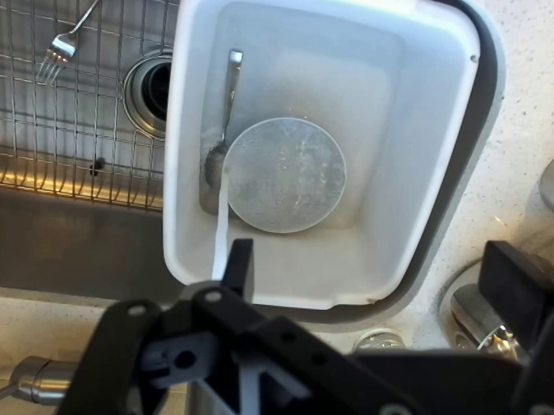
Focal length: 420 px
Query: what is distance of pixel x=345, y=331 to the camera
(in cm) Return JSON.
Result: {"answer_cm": 54.0}
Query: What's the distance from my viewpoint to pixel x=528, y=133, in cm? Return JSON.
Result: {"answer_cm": 43.5}
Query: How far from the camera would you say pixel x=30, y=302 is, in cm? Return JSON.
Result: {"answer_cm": 48.0}
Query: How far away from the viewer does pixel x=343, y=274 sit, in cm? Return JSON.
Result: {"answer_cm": 58.4}
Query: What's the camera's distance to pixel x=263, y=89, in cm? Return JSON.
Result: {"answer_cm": 59.6}
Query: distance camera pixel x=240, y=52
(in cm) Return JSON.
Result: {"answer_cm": 57.1}
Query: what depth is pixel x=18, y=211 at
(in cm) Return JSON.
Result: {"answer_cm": 62.6}
